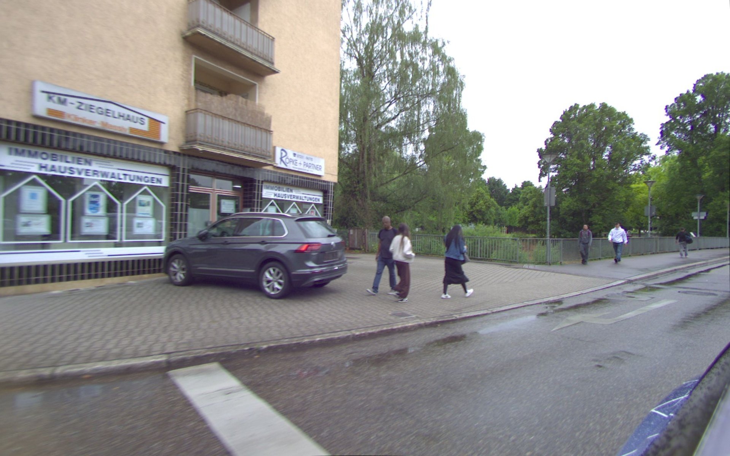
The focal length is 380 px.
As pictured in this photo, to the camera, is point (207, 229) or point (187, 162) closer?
point (207, 229)

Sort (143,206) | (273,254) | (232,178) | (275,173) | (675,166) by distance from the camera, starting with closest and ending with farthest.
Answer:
(273,254)
(143,206)
(232,178)
(275,173)
(675,166)

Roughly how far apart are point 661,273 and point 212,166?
15.1 metres

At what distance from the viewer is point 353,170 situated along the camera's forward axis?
2703cm

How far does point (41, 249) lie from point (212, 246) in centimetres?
364

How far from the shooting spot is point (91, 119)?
8029 mm

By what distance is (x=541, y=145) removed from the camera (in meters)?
61.2

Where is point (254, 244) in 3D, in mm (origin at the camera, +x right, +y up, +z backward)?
(-2096, -400, -7496)

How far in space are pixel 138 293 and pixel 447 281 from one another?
6.35 metres

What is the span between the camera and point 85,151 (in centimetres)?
823

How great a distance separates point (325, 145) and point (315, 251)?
851cm

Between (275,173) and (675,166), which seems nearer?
(275,173)

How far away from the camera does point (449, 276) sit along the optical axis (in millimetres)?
8091

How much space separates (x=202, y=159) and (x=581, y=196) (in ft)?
187

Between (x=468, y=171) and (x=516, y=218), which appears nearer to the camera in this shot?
(x=468, y=171)

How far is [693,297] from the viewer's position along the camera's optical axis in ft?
28.4

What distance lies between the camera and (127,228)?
9513 millimetres

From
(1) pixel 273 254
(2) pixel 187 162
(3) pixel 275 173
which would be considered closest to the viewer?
(1) pixel 273 254

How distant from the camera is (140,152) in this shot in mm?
9025

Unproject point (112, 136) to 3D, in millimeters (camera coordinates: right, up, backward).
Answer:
(-5571, 1900, -8504)

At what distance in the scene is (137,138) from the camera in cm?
897

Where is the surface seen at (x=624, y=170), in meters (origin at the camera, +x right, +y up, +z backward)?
(35.81, 6.98, -51.09)

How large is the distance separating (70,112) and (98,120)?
19.8 inches
